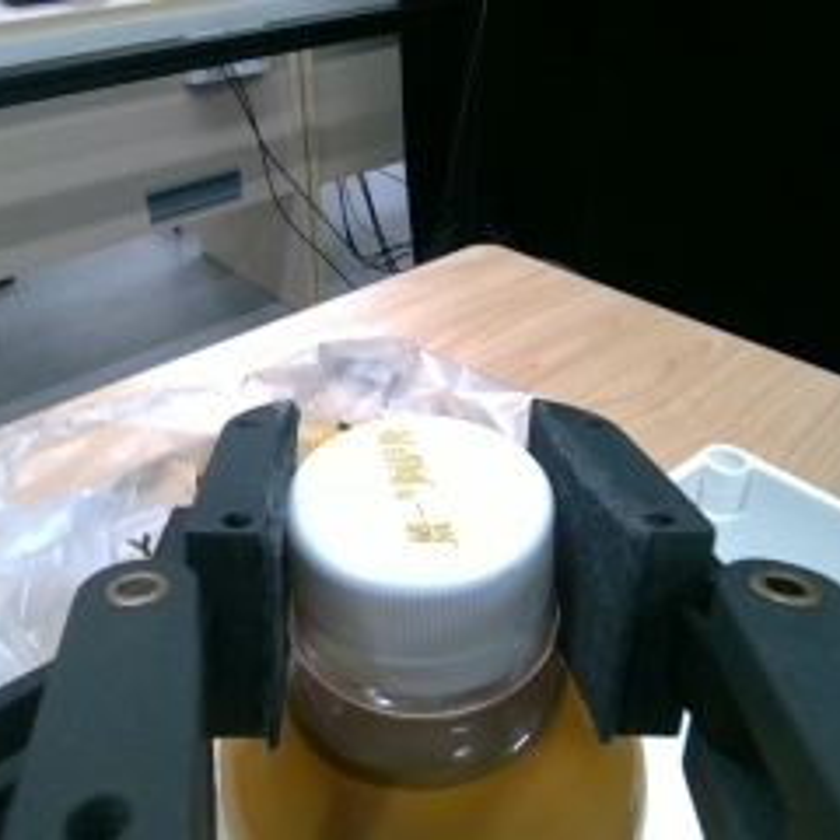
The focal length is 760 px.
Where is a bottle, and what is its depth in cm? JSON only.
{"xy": [439, 736], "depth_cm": 8.2}
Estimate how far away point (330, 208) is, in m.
1.831
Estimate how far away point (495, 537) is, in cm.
8.2
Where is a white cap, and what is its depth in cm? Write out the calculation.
Location: (421, 498)
Edges: (292, 558), (551, 558)
Size in pixels = 551 − 292 = 259 px
Real size ≈ 2.8 cm
Depth = focal length × real size / size in pixels = 760 × 2.8 / 259 = 8.2 cm
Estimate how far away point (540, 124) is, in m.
1.541
